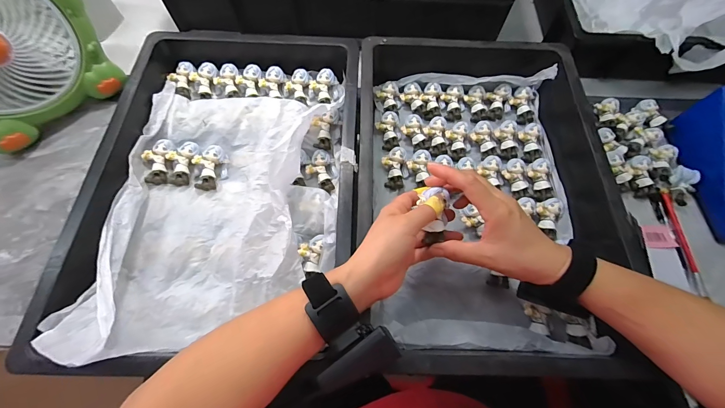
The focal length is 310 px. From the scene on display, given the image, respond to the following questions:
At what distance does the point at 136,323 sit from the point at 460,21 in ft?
2.048

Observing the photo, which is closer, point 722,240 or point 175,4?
point 722,240

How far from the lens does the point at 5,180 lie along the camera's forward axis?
0.447m

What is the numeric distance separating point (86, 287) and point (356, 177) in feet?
1.029

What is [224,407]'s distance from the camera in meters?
0.230

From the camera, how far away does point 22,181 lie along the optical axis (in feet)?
1.474

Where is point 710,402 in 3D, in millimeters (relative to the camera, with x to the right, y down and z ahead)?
(280, 160, 252)

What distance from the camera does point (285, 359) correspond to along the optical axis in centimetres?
25.4

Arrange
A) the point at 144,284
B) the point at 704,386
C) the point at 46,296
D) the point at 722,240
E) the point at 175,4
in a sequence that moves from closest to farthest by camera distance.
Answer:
the point at 704,386 < the point at 46,296 < the point at 144,284 < the point at 722,240 < the point at 175,4

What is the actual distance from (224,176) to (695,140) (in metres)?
0.649

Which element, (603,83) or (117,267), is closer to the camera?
(117,267)

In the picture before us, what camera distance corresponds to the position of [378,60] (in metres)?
0.486

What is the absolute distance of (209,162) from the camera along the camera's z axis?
1.355ft

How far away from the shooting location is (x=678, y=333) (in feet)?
0.804

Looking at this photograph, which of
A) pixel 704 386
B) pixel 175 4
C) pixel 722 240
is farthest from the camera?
pixel 175 4

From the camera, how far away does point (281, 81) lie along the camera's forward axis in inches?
18.68

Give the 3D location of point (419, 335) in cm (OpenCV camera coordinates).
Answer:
(6.4, 14.7, 34.9)

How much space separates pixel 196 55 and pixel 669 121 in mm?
707

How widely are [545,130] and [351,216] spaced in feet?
1.130

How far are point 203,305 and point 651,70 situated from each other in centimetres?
73.0

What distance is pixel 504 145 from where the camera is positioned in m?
0.474

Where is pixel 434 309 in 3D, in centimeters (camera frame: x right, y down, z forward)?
(9.0, 13.2, 39.0)

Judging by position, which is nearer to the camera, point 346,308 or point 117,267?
point 346,308
